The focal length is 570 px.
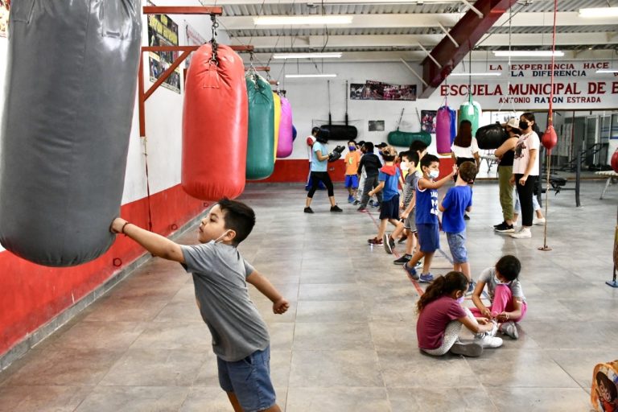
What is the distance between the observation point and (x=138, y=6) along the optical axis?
7.27 ft

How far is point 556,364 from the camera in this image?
11.9 feet

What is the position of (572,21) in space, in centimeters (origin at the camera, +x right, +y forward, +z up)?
(554, 1198, 389)

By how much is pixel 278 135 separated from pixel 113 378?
4.15 metres

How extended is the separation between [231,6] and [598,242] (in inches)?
332

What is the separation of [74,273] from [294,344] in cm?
208

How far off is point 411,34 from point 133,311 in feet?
38.9

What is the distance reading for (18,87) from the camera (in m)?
2.00

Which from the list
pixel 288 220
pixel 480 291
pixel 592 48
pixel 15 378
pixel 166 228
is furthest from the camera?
pixel 592 48

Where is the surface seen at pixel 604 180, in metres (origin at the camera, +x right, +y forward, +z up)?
(8.91, 17.16, 0.76)

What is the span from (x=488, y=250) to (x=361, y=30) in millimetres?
8451

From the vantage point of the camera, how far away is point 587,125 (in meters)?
22.0

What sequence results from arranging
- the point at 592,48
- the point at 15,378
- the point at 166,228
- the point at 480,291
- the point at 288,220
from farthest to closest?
the point at 592,48 > the point at 288,220 > the point at 166,228 > the point at 480,291 > the point at 15,378

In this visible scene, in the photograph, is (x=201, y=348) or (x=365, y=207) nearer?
(x=201, y=348)

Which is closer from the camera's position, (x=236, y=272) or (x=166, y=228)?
(x=236, y=272)

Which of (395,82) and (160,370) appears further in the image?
(395,82)

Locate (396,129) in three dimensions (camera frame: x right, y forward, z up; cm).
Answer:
(259, 1691, 226)

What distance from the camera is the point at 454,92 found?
55.3 feet

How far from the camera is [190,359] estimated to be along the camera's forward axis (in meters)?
3.79

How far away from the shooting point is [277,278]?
5895 millimetres

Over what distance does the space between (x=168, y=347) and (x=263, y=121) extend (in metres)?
1.79

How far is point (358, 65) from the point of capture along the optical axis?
55.5 feet

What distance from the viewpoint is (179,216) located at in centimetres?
873
